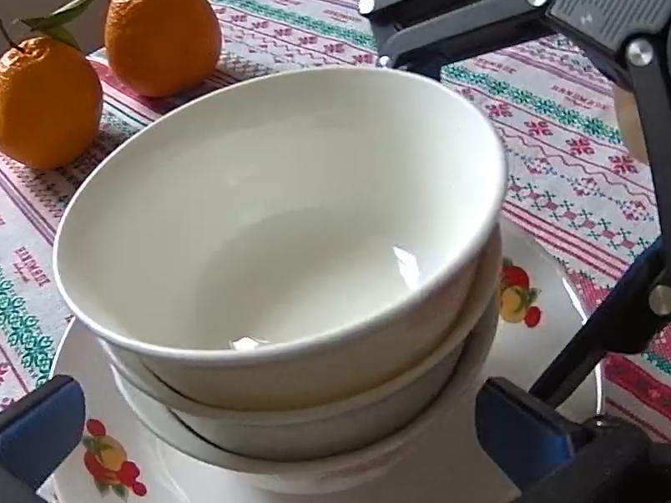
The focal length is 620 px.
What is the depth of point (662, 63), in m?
0.133
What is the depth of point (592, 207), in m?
0.285
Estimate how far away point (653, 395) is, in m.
0.205
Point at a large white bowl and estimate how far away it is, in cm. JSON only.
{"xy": [285, 242], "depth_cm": 18.6}
